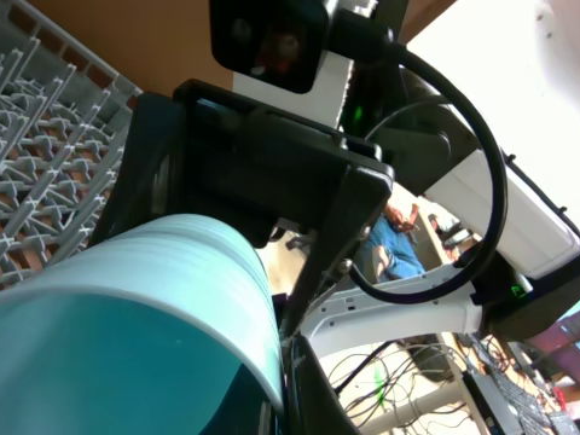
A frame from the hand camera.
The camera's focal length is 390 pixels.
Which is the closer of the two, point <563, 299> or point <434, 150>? Point <434, 150>
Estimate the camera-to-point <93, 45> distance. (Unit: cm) Around 62 centimeters
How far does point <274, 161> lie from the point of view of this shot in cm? Around 16 centimeters
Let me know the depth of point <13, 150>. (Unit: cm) Around 49 centimeters
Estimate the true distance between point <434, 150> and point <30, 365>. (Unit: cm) Around 23 centimeters
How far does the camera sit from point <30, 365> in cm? Around 9 centimeters
